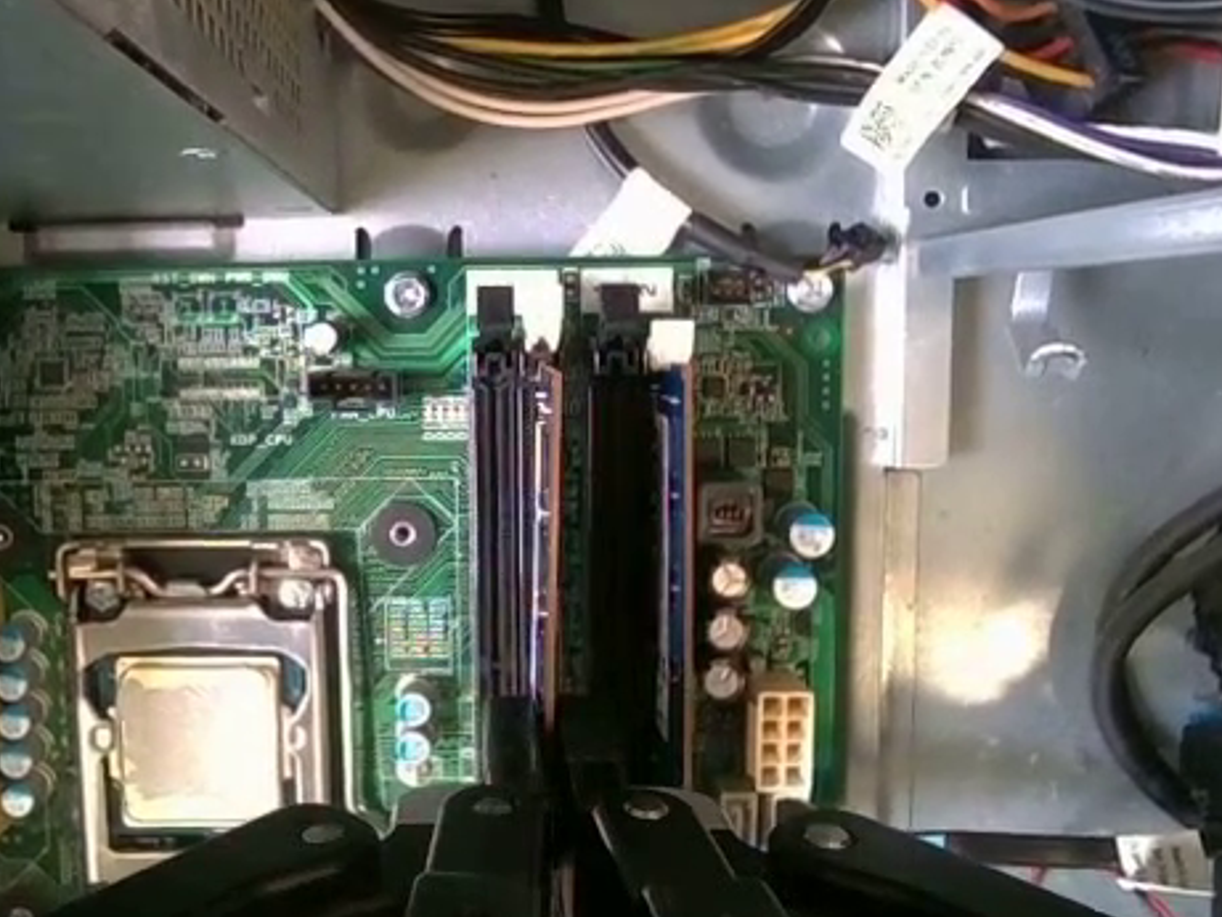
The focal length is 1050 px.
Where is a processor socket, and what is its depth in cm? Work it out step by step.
Pixel: (208, 642)
Edge pixels: (76, 714), (347, 684)
Span in the image = sqrt((347 - 76)^2 + (714 - 684)^2) = 273 px
Actual span: about 5.0 cm
Depth = focal length * actual span / span in the image = 1050 * 5.0 / 273 = 19.2 cm
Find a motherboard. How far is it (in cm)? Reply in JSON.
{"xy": [25, 576], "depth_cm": 19.3}
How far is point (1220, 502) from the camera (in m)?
0.20
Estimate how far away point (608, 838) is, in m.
0.11
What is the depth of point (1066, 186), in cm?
18.9
